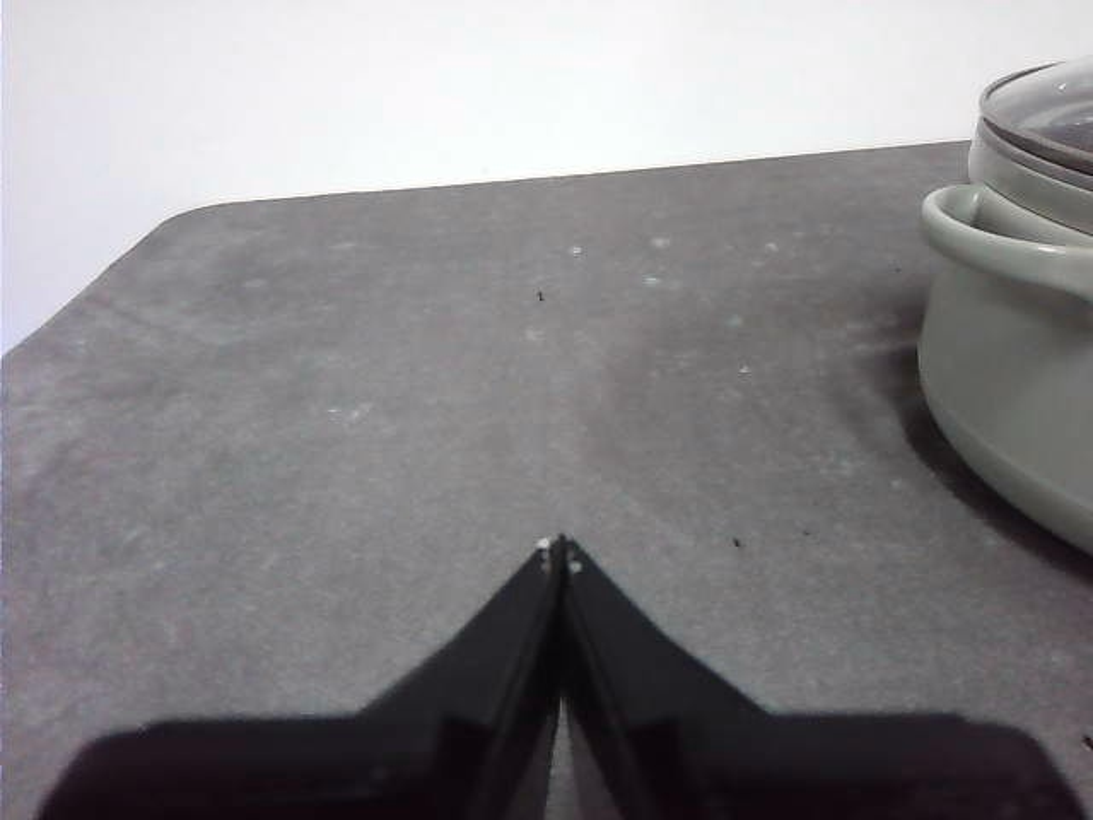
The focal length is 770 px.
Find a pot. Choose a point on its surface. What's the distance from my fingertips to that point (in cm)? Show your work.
Where the fingertips would meet: at (558, 567), depth ~ 13.3 cm
Pot: at (1008, 328), depth ~ 26.4 cm
Forward = object depth - fingertip depth = 26.4 - 13.3 = 13.1 cm
Right of the fingertips ~ 15.2 cm
Down from the fingertips ~ -5.5 cm
Distance = sqrt(forward**2 + right**2 + down**2) = sqrt(13.1**2 + 15.2**2 + (-5.5)**2) = 20.8 cm
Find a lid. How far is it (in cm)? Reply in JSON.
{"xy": [1037, 110], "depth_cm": 31.7}
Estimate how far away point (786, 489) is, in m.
0.33
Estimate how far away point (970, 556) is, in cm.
29.1
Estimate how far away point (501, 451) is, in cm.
37.1
